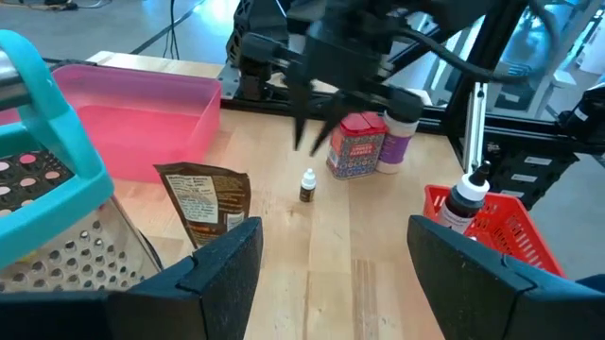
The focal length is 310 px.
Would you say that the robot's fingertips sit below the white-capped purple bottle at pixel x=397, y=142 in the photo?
Yes.
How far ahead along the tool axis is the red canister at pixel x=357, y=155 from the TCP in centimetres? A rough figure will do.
30 cm in the pointing direction.
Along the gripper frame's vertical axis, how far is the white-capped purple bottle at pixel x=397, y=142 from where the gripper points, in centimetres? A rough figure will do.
The gripper should go 5 cm down.
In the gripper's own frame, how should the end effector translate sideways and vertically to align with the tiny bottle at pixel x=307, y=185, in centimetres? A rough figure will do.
Move 1 cm left and 9 cm down.
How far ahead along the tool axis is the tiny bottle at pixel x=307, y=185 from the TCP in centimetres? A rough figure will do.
26 cm in the pointing direction.
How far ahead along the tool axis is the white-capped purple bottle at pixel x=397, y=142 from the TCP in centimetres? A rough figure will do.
31 cm in the pointing direction.
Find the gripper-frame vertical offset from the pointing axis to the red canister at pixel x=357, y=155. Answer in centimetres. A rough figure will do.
Go 6 cm down.
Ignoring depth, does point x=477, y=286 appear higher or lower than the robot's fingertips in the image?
In the image, point x=477, y=286 appears lower than the robot's fingertips.
